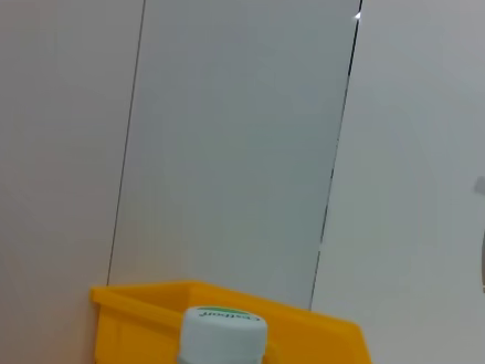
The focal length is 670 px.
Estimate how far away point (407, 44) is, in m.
0.843
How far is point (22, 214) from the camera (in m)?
0.479
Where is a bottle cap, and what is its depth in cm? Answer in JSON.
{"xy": [221, 338], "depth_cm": 23.1}
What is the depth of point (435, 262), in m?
0.833
